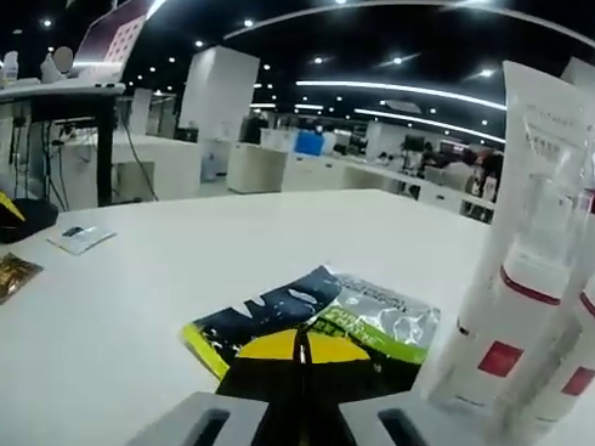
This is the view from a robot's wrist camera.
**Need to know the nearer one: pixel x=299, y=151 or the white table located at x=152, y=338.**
The white table located at x=152, y=338.

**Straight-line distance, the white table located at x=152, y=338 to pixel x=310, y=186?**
263.5 cm.

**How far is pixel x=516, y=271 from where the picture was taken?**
6.5 cm.

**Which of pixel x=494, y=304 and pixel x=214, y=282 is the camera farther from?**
Pixel x=214, y=282.

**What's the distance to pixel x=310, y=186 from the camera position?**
271.4 cm.

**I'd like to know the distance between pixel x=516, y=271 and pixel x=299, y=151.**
294.4 cm.

